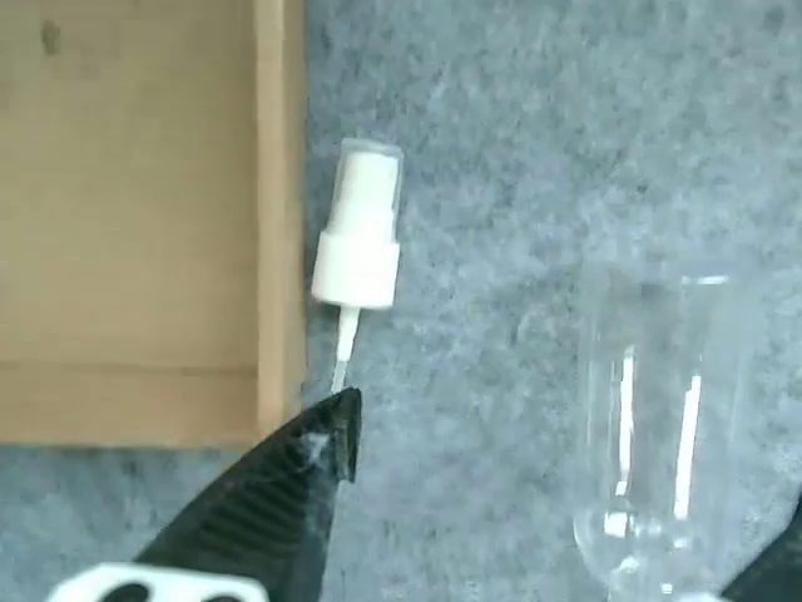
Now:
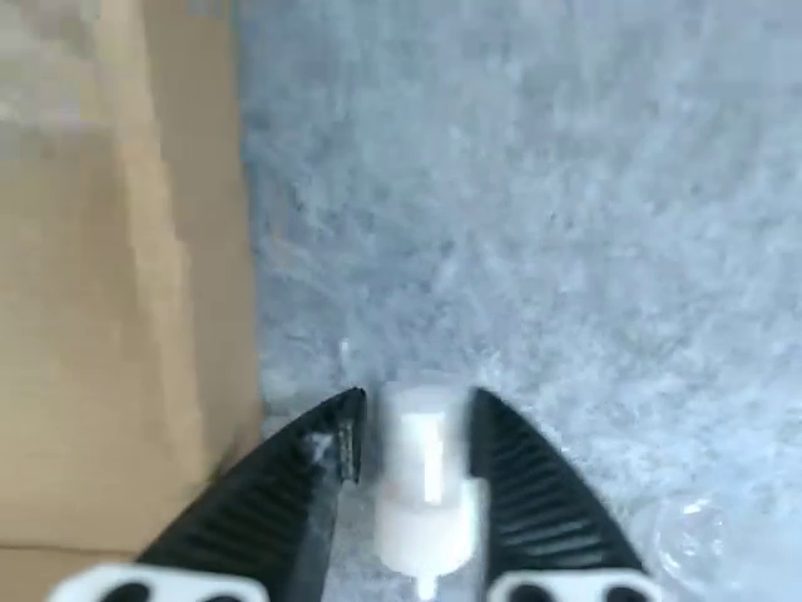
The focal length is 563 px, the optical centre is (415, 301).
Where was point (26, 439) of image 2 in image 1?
[93, 264]
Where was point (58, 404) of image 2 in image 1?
[124, 229]
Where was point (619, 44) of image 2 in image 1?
out of view
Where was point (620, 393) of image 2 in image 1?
[570, 207]
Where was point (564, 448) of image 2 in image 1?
[530, 260]
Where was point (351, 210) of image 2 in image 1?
[362, 54]
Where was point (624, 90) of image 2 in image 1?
out of view
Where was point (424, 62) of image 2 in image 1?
out of view
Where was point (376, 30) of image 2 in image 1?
out of view
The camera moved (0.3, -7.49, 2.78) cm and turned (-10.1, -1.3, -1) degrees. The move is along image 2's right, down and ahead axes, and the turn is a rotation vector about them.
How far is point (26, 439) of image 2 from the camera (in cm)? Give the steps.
Match in image 1: (93, 264)
Lens distortion: small
Without the rotation = (93, 264) rotated by (10.1, 1.3, 1) degrees = (103, 158)
Disparity in y = 158 − 439 = -281 px
Pixels from centre = 158 − 301 = -143 px
Depth = (focal length × move down − pixels from centre × move ahead) ÷ disparity = (563 × (-7.49) − (-143) × 2.78) ÷ (-281) = (-4216.87 − (-397.54)) ÷ (-281) = -3819.33 ÷ (-281) = 13.6 cm
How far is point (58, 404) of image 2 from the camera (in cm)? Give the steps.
Match in image 1: (124, 229)
Lens distortion: small
Without the rotation = (124, 229) rotated by (10.1, 1.3, 1) degrees = (131, 121)
Disparity in y = 121 − 404 = -283 px
Pixels from centre = 121 − 301 = -180 px
Depth = (focal length × move down − pixels from centre × move ahead) ÷ disparity = (563 × (-7.49) − (-180) × 2.78) ÷ (-283) = (-4216.87 − (-500.4)) ÷ (-283) = -3716.47 ÷ (-283) = 13.1 cm
